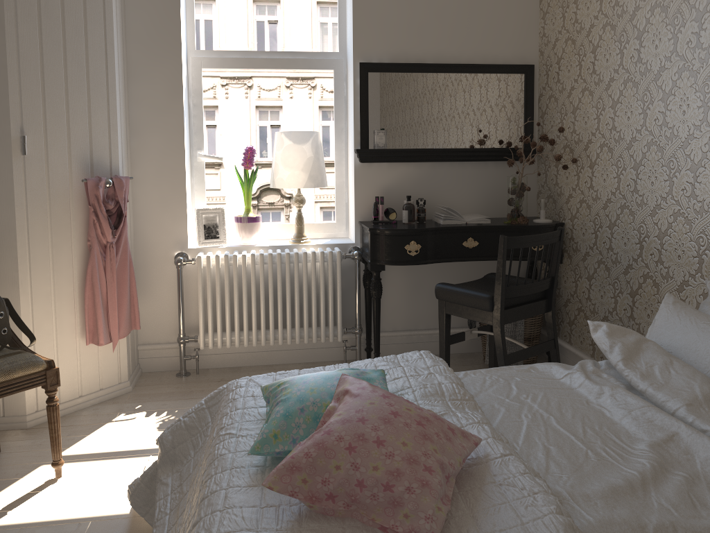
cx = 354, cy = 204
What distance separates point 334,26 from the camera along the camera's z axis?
3.75 m

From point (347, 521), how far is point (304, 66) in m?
2.92

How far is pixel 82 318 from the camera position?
296cm

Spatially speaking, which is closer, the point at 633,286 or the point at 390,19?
the point at 633,286

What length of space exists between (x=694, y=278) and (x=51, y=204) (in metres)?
2.77

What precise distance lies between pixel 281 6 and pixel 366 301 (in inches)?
72.3

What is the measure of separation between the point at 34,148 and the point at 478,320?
2.14m

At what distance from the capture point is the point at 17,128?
2.68m

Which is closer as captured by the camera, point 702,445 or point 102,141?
point 702,445

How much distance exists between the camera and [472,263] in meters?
3.70

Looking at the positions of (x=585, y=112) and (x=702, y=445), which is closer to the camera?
(x=702, y=445)

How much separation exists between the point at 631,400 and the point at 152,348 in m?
2.59

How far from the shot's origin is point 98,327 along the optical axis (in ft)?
9.58

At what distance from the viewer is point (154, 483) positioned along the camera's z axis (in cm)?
191

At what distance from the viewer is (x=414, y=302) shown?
367 cm

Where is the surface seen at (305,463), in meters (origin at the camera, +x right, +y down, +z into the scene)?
(-0.10, 0.51, 1.21)

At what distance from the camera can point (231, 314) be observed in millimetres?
3508

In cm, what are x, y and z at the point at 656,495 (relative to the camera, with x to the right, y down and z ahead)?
(63, 61, 129)

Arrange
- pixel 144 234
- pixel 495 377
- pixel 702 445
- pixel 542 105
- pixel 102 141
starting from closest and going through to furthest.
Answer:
1. pixel 702 445
2. pixel 495 377
3. pixel 102 141
4. pixel 144 234
5. pixel 542 105

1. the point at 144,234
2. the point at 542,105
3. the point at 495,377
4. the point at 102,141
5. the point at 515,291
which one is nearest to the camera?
the point at 495,377

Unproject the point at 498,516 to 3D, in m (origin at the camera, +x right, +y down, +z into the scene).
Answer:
(0.27, 0.59, 1.15)

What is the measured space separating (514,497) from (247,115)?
2884mm

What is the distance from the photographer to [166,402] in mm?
3026
